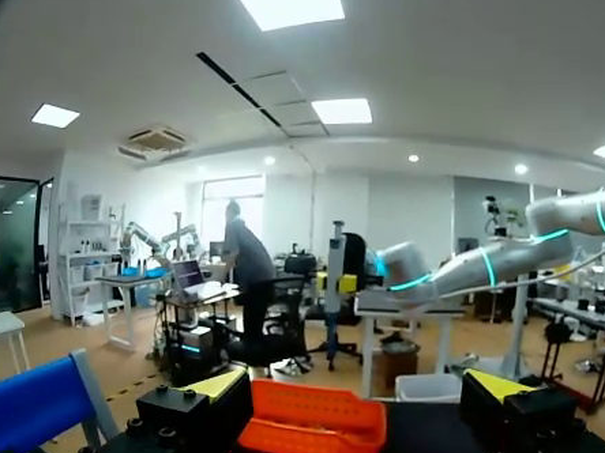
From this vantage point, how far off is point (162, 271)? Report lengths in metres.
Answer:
roughly 2.96 m
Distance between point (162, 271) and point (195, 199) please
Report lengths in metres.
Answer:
roughly 3.54 m
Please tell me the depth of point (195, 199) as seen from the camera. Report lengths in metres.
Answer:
roughly 6.22 m
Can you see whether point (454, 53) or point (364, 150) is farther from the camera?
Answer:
point (364, 150)
